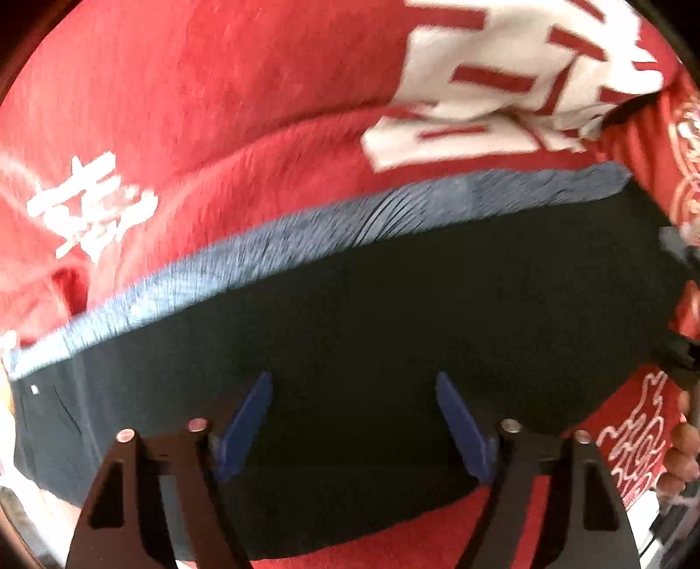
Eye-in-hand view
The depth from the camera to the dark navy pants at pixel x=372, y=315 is 11.4 cm.
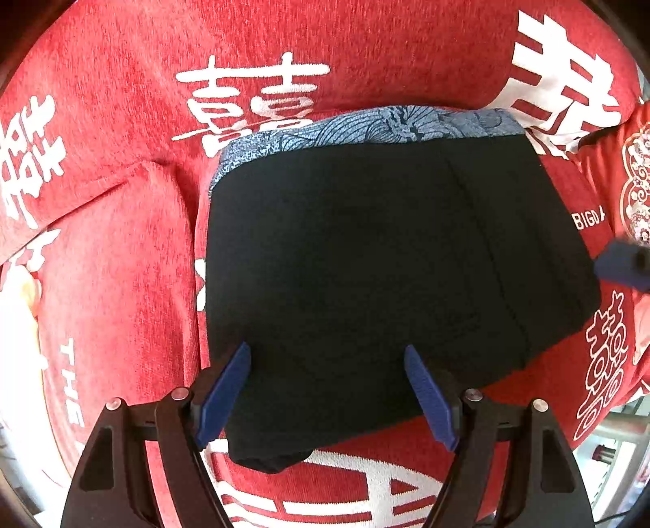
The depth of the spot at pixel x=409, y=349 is 10.2 cm.
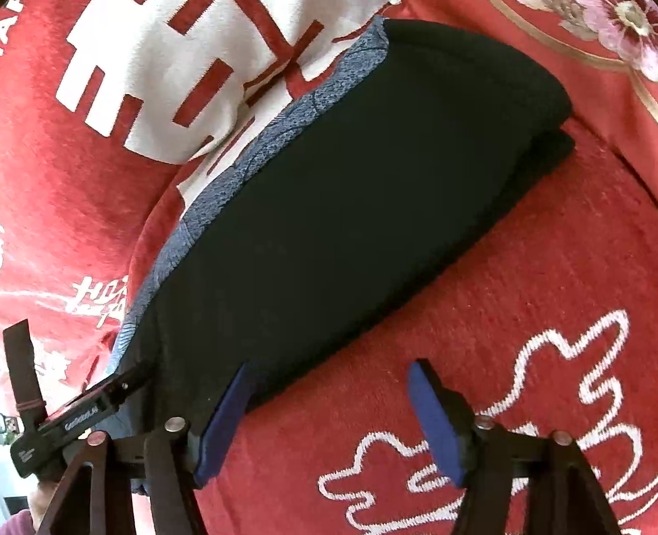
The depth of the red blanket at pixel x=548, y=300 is 9.2 cm.
